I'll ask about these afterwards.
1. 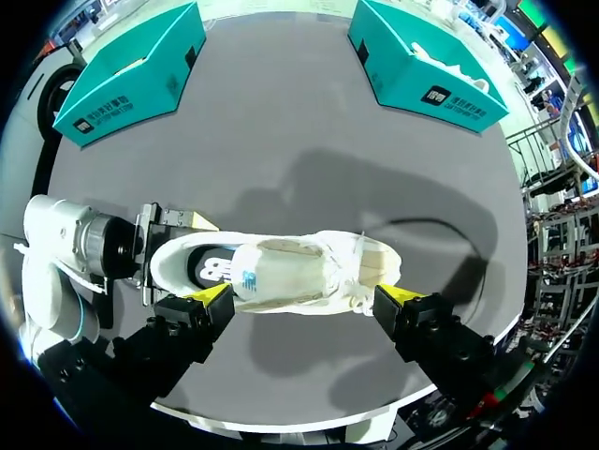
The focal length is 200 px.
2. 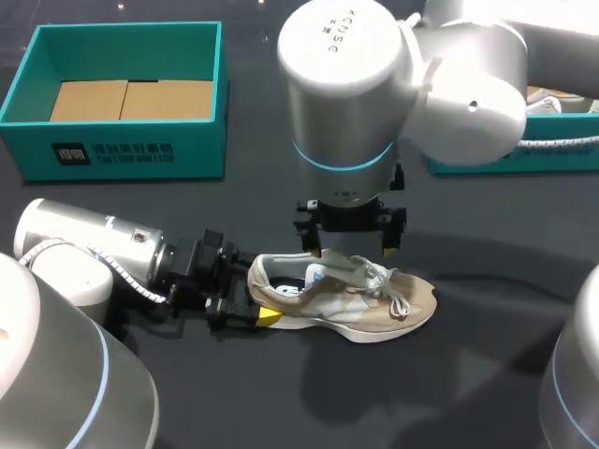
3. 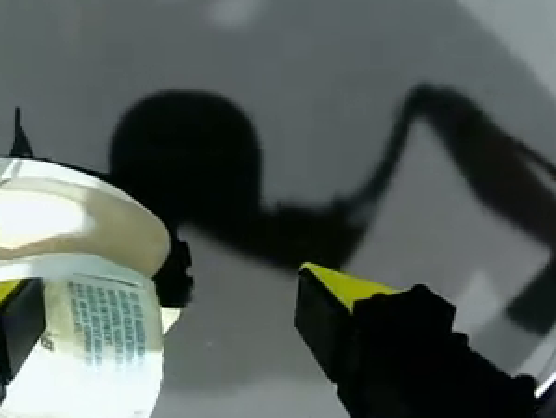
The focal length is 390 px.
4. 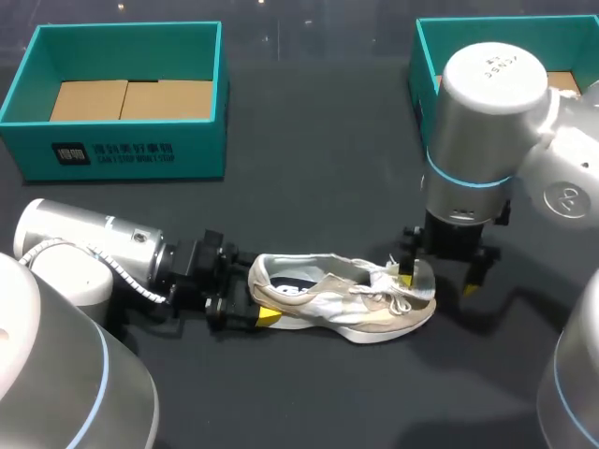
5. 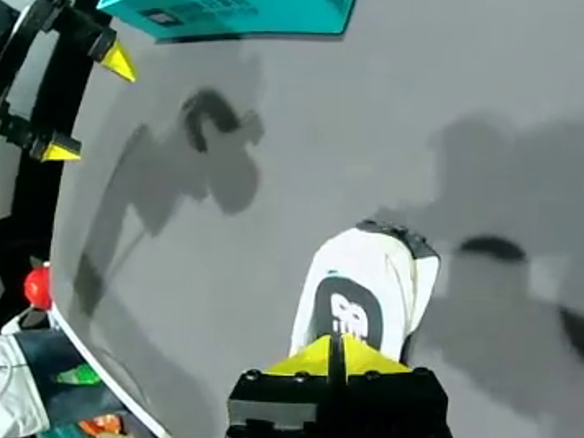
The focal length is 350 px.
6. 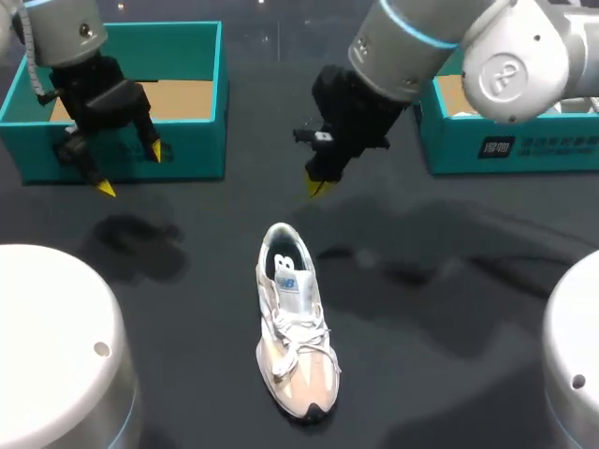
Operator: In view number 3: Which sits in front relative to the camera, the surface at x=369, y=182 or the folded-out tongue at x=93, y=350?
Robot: folded-out tongue at x=93, y=350
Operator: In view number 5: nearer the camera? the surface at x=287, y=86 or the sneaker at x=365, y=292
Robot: sneaker at x=365, y=292
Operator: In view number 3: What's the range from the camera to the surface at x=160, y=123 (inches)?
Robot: 6.6
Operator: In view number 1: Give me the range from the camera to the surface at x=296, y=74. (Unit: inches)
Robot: 12.7
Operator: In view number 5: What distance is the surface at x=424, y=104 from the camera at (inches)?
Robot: 11.8
